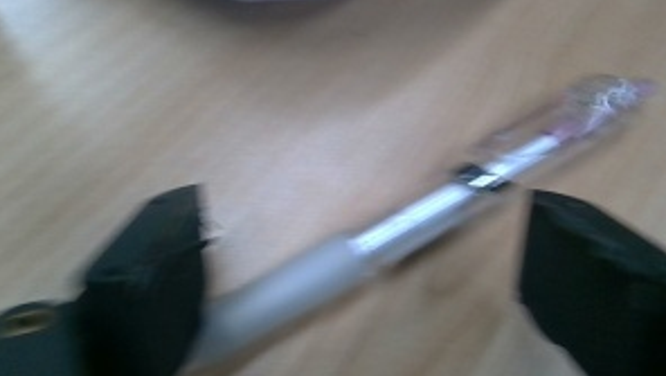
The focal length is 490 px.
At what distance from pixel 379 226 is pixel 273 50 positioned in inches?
2.46

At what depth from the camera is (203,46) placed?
0.14m

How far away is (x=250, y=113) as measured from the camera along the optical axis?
12.9cm

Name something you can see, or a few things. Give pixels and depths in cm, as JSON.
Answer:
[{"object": "pen", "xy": [401, 233], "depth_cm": 10.8}]

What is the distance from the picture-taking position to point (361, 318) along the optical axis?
0.348 ft

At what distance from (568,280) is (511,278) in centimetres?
3.8

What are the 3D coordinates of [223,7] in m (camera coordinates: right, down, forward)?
(-0.032, -0.053, 0.146)

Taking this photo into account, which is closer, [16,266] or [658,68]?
[16,266]

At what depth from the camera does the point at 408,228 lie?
0.11 m

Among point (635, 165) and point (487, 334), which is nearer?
point (487, 334)

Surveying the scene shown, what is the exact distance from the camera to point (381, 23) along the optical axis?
14.9 centimetres

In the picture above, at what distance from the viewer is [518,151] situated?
127 mm

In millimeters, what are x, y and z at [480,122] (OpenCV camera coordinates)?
(40, -17, 135)

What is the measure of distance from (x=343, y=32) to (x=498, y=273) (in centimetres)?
8.1

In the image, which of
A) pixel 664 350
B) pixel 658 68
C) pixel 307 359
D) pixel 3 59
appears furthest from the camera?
pixel 658 68

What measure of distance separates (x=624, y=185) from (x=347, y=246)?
7.7 centimetres

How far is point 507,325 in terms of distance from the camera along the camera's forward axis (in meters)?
0.11

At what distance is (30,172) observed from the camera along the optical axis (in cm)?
11.5
